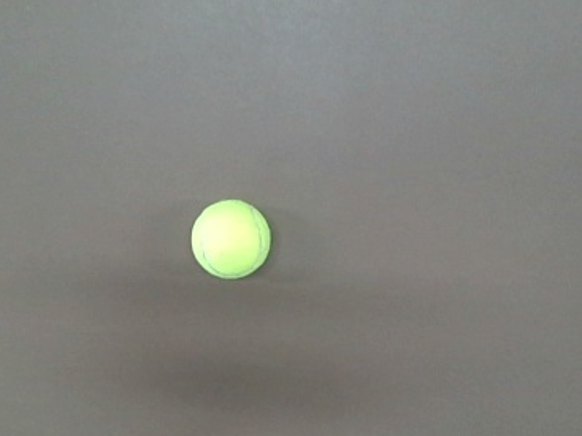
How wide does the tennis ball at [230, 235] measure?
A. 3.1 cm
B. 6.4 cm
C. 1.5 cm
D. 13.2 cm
B. 6.4 cm
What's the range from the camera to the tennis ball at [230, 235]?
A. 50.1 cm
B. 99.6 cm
A. 50.1 cm
